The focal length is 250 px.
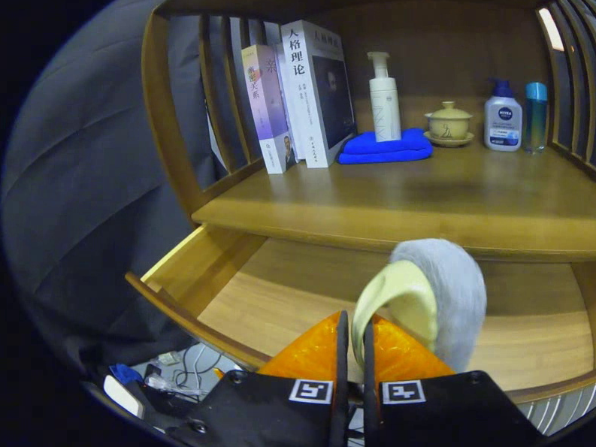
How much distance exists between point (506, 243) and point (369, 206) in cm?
12.8

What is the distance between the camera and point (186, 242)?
292 millimetres

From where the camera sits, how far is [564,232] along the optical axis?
10.5cm

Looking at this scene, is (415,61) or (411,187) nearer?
(411,187)

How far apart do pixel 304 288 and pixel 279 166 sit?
0.20 metres

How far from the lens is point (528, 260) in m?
0.12

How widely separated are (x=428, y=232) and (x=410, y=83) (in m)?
0.38

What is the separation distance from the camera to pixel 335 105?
0.35 m

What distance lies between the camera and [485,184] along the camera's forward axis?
0.20 m

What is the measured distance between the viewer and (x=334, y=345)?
10.1 centimetres

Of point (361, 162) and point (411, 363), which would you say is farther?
point (361, 162)

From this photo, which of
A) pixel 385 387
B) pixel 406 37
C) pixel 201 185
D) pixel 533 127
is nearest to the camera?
pixel 385 387

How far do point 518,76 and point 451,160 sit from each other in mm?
276

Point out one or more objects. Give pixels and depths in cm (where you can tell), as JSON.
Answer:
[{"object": "floppy grey-and-cream fabric slipper", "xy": [427, 297]}, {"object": "open wooden drawer", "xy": [551, 328], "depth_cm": 12.4}]

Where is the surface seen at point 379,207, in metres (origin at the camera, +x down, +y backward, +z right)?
(-0.017, -0.216, 0.074)

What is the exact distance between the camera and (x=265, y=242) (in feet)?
1.35

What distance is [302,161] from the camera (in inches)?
15.74

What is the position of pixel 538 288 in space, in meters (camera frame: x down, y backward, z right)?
(0.093, -0.170, 0.265)
